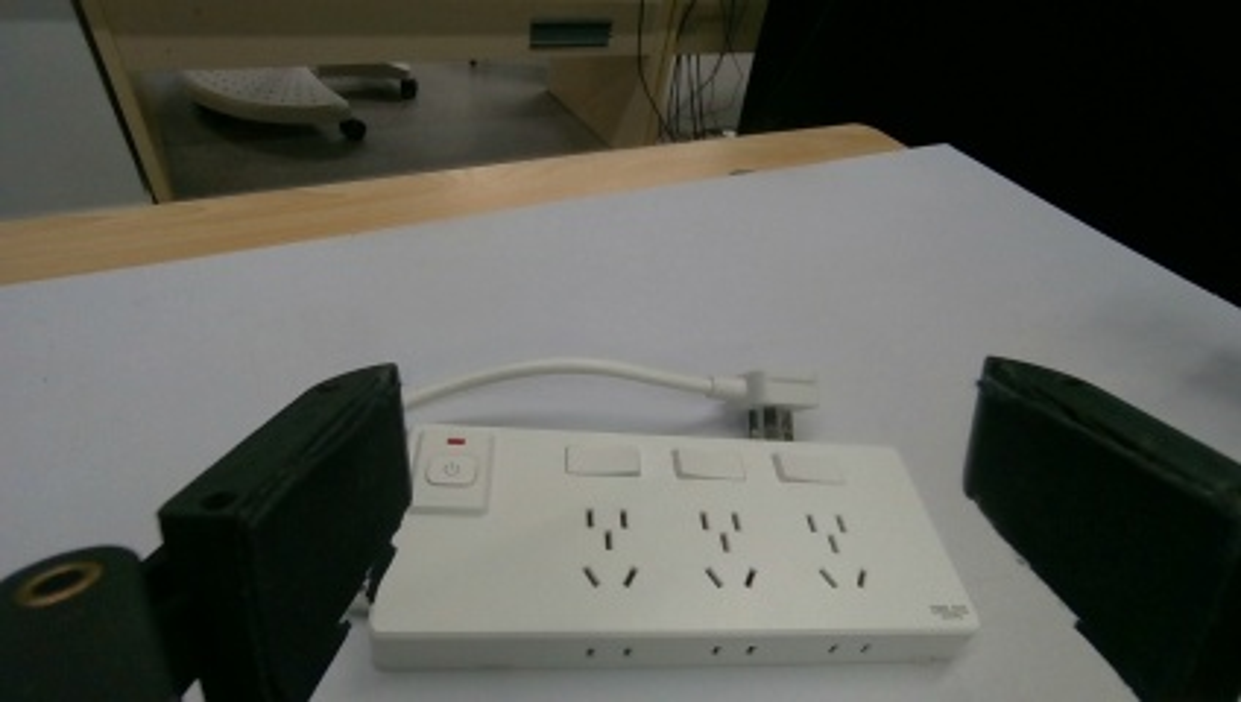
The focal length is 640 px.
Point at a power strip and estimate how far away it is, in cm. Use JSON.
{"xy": [604, 548], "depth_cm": 22.8}
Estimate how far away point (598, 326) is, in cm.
35.7
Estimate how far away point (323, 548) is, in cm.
7.0
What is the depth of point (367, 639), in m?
0.213
